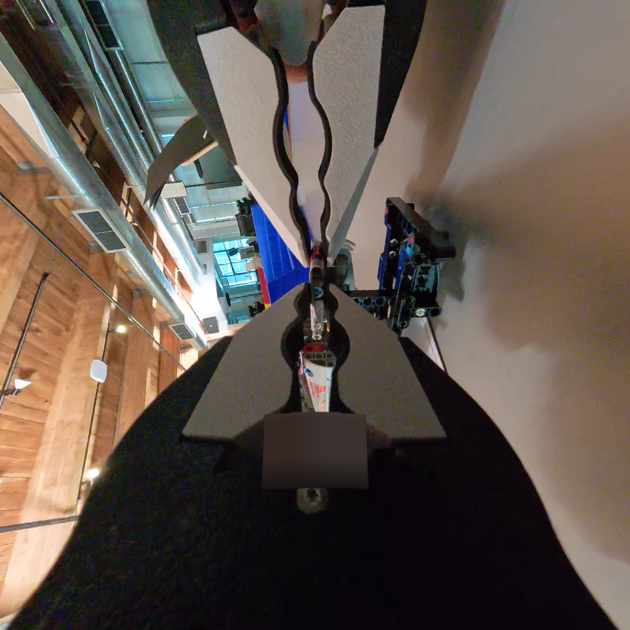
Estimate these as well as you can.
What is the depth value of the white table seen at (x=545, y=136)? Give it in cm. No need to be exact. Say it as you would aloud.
Nine centimetres.

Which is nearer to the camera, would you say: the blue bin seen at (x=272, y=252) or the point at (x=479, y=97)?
The point at (x=479, y=97).

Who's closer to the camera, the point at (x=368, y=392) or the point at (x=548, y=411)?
The point at (x=368, y=392).

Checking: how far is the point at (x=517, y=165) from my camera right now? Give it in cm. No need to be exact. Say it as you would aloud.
Ten centimetres.

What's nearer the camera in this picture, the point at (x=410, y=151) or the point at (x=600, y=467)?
The point at (x=600, y=467).

